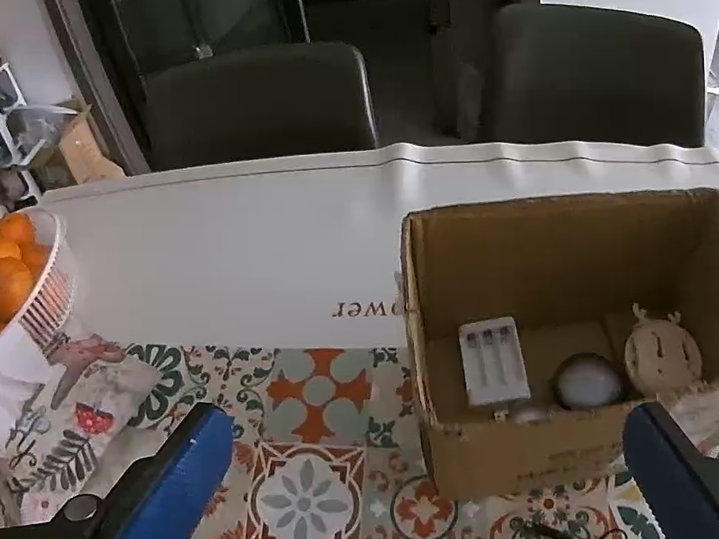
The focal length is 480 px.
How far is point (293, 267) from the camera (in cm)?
49.5
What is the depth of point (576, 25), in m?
0.667
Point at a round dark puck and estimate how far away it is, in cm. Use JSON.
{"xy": [588, 381], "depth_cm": 34.9}
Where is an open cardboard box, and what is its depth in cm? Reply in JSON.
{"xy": [528, 457], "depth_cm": 25.2}
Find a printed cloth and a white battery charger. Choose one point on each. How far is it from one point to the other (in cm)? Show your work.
Printed cloth: at (64, 412), depth ≈ 32.3 cm
White battery charger: at (492, 361), depth ≈ 37.7 cm
Gap in the image plane ≈ 37.3 cm
Depth gap = 37.7 − 32.3 = 5.4 cm
Straight-line distance = √(gap in the image plane² + depth gap²) = √(37.3² + 5.4²) = 37.7 cm
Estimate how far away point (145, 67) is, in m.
1.446
